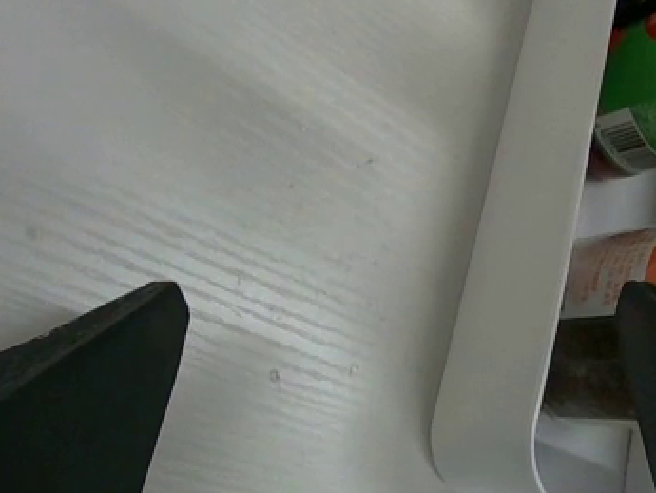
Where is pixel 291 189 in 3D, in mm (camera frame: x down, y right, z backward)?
(-16, -10, -207)

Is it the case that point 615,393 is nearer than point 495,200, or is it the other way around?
point 615,393

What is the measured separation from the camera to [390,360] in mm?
216

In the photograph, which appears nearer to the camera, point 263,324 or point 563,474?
point 263,324

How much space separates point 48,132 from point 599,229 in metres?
0.192

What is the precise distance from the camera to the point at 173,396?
18.3 cm

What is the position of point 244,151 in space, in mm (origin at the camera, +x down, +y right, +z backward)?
(-26, -22, -202)

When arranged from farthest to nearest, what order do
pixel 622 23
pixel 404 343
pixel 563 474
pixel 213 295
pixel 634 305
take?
pixel 622 23 > pixel 563 474 > pixel 404 343 > pixel 213 295 > pixel 634 305

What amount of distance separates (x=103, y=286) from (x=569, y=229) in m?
0.121

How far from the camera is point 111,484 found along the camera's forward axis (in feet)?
0.405

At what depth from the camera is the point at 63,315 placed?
173 millimetres

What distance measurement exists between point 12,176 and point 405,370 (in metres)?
0.115

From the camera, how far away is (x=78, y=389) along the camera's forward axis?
0.369ft

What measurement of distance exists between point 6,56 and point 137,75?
2.9cm

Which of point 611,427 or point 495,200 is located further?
point 611,427

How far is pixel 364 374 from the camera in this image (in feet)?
0.691

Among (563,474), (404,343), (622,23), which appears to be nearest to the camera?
(404,343)

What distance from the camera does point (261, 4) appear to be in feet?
0.691

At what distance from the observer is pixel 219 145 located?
19.8 centimetres

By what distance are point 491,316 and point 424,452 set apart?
44mm

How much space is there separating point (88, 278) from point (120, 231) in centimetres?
1.3

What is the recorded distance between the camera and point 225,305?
19.3 centimetres

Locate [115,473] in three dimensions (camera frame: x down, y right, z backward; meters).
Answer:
(0.036, -0.034, -0.125)
